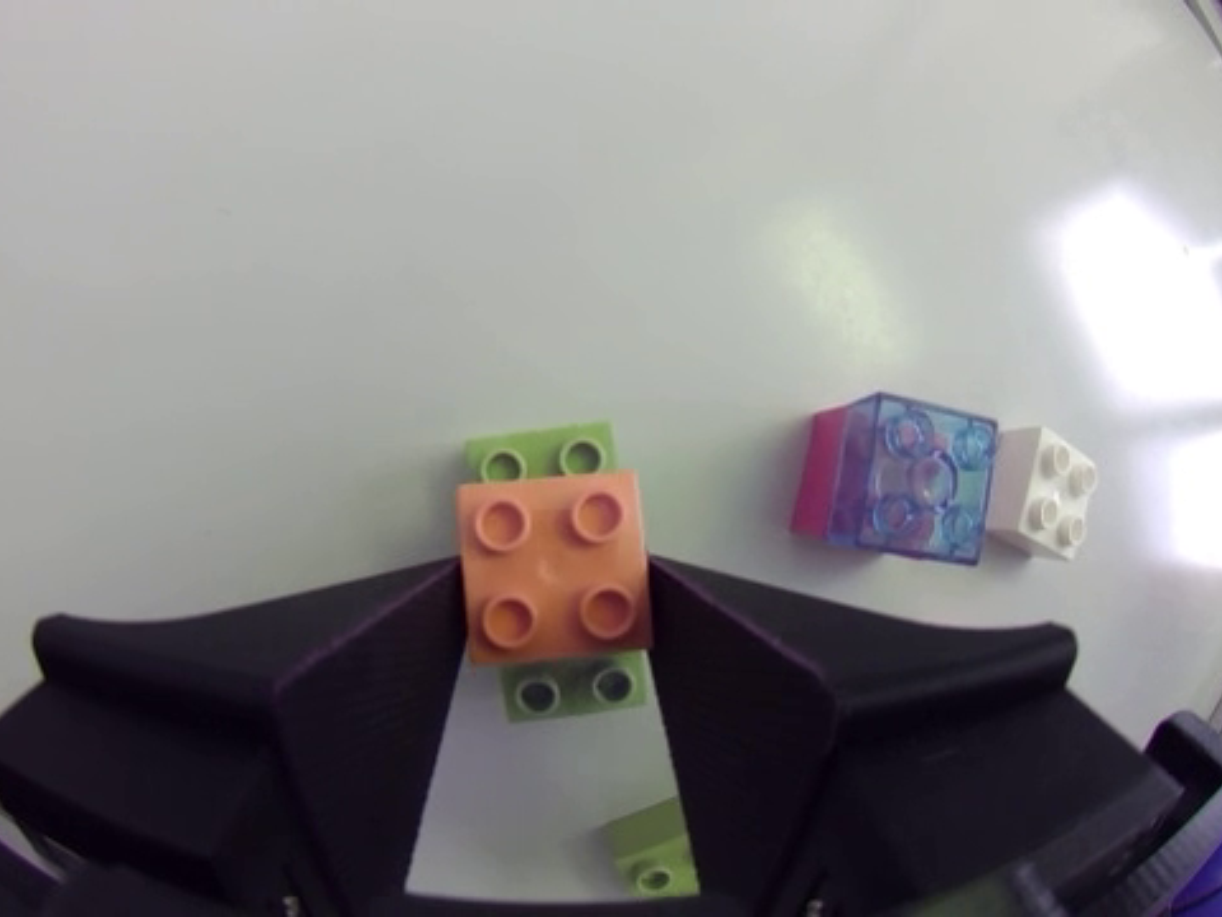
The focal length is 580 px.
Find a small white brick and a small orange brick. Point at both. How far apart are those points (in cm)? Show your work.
Small white brick: pixel (1042, 492), depth: about 11.6 cm
Small orange brick: pixel (558, 561), depth: about 9.8 cm
Offset in the image plane: about 13.4 cm
Depth offset = 11.6 - 9.8 = 1.8 cm
Total distance = sqrt(offset in the image plane^2 + depth offset^2) = sqrt(13.4^2 + 1.8^2) = 13.5 cm
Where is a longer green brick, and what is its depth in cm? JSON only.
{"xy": [551, 459], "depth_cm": 11.7}
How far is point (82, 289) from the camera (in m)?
0.144
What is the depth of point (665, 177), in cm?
14.4
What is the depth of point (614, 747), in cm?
13.0
